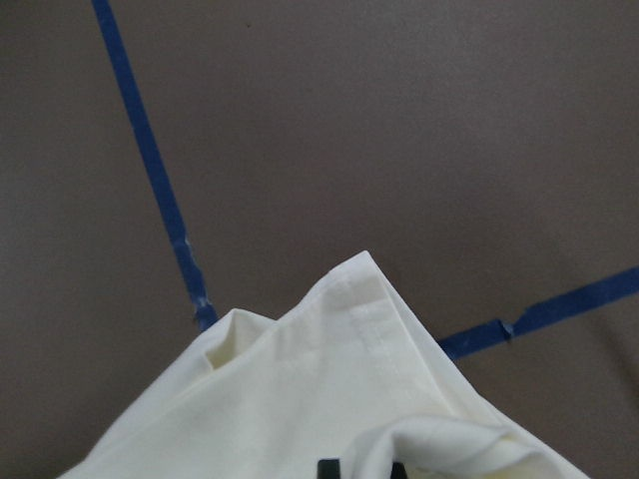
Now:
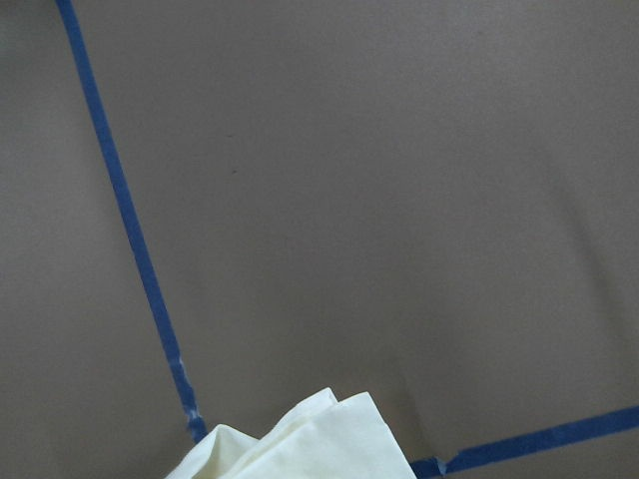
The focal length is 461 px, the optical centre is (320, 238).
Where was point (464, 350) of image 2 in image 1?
[524, 191]
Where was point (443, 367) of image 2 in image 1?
[501, 213]
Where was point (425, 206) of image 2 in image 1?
[468, 38]
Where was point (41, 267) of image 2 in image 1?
[23, 154]
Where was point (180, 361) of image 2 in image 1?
[186, 242]
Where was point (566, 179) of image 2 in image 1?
out of view
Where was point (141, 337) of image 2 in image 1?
[139, 220]
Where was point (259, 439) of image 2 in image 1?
[280, 317]
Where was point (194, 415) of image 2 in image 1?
[202, 303]
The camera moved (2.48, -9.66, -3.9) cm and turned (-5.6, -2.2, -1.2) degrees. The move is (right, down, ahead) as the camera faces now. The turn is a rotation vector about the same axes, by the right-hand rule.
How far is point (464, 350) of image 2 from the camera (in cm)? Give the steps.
Match in image 1: (524, 191)
Lens distortion: small
With the camera's turn undone = (524, 191) rotated by (5.6, 2.2, 1.2) degrees = (550, 148)
Shift in y = 148 - 350 = -202 px
Pixels from centre = 148 - 238 = -90 px
Depth = (focal length * move down - pixels from centre * move ahead) / shift = (461 * (-9.66) - (-90) * (-3.9)) / (-202) = (-4453.26 - 351) / (-202) = -4804.26 / (-202) = 23.8 cm
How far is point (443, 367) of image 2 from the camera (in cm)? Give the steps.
Match in image 1: (501, 213)
Lens distortion: small
With the camera's turn undone = (501, 213) rotated by (5.6, 2.2, 1.2) degrees = (525, 171)
Shift in y = 171 - 367 = -196 px
Pixels from centre = 171 - 238 = -67 px
Depth = (focal length * move down - pixels from centre * move ahead) / shift = (461 * (-9.66) - (-67) * (-3.9)) / (-196) = (-4453.26 - 261.3) / (-196) = -4714.56 / (-196) = 24.1 cm
